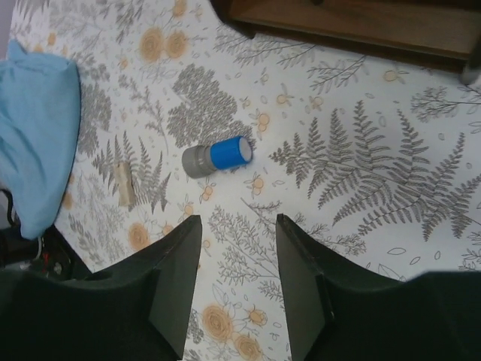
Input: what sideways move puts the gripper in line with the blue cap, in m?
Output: left: 0.009
